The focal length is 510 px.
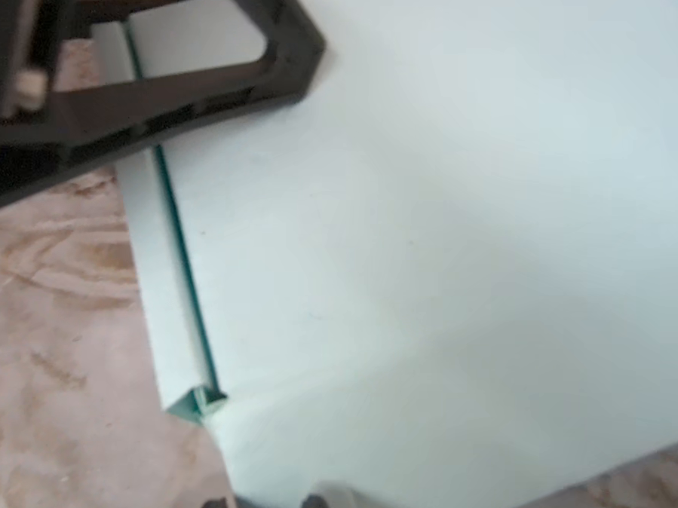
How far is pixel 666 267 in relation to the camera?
0.126m

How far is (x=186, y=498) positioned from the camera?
122 millimetres

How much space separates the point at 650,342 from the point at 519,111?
58 millimetres

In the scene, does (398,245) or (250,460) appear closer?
(250,460)

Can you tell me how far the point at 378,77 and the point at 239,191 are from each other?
4.9 centimetres

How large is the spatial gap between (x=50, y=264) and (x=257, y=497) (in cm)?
9.3

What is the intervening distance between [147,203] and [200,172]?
1.5 centimetres

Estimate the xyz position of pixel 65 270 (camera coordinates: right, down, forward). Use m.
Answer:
(-0.082, 0.005, 0.142)

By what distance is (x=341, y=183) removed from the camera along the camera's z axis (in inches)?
4.92

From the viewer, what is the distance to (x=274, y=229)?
118 millimetres

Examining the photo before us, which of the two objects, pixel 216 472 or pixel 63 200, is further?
pixel 63 200

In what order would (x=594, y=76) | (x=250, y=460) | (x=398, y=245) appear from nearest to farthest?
1. (x=250, y=460)
2. (x=398, y=245)
3. (x=594, y=76)

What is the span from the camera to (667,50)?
0.153 meters

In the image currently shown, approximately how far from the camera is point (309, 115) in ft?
0.433

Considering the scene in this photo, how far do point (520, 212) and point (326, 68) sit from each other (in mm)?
60

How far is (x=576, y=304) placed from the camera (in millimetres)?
121

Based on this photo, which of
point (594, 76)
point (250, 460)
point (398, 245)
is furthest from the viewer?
point (594, 76)

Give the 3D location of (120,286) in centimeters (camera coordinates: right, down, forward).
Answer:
(-6.5, 0.9, 14.2)

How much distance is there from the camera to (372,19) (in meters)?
0.147

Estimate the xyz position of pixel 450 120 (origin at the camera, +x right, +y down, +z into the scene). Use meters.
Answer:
(0.027, -0.032, 0.136)

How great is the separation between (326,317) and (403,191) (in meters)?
0.035

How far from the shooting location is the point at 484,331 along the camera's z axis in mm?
117

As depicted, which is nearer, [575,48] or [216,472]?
[216,472]
